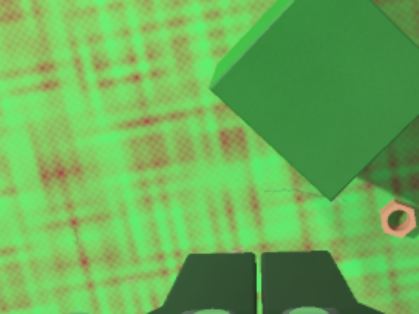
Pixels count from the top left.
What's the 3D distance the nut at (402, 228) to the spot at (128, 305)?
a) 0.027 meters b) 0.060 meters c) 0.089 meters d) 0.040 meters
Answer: c)
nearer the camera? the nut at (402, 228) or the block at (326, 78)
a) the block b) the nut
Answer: a)
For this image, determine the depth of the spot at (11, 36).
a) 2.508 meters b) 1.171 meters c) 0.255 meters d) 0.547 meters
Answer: c)
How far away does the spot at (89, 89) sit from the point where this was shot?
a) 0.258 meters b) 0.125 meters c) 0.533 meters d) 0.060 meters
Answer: a)
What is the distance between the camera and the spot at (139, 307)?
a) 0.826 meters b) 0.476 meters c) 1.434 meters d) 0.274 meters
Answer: d)
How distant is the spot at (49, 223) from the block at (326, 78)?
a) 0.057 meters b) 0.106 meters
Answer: b)
